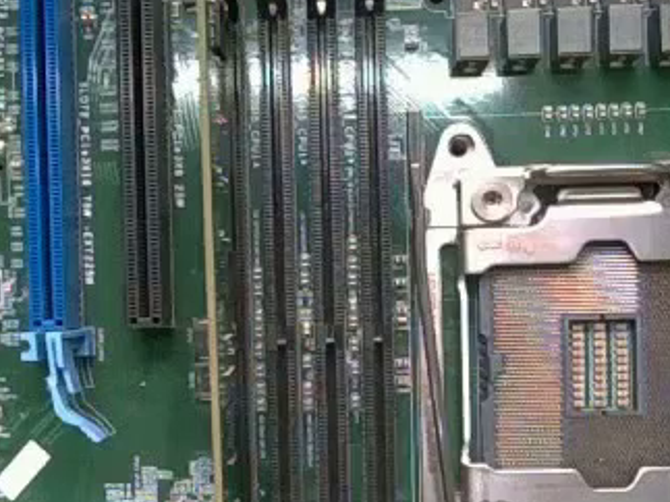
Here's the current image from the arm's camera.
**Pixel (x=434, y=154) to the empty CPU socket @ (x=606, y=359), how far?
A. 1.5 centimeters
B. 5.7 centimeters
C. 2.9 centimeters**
B

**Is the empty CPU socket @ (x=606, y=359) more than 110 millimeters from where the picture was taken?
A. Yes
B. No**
A

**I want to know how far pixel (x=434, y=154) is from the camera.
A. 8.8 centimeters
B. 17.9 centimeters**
B

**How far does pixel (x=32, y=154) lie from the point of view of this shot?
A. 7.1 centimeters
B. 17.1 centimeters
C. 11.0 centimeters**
B

